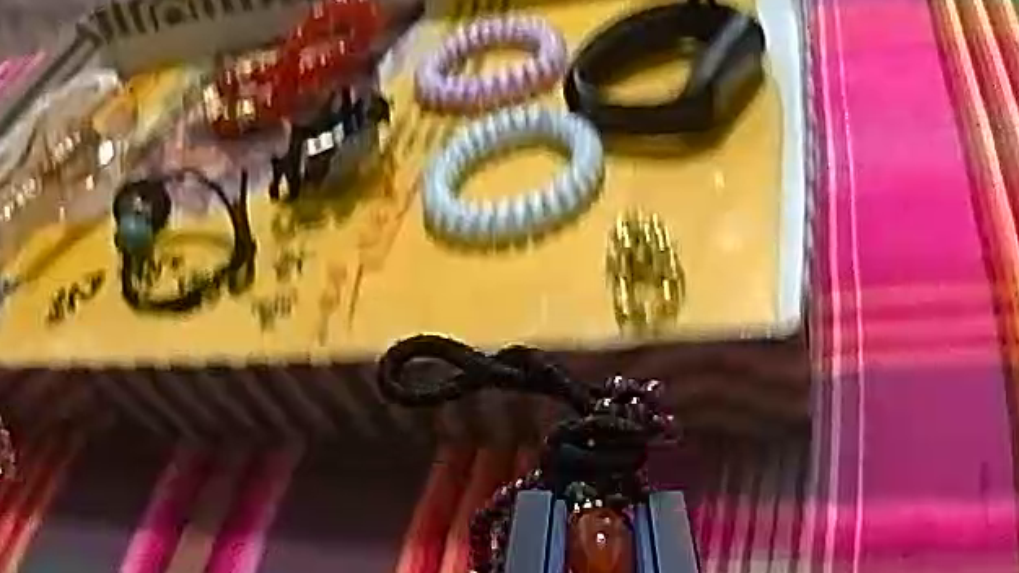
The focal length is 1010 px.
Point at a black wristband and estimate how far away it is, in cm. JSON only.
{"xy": [726, 43], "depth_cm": 29.7}
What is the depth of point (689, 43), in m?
0.332
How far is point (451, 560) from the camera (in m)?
0.207
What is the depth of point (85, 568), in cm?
22.3
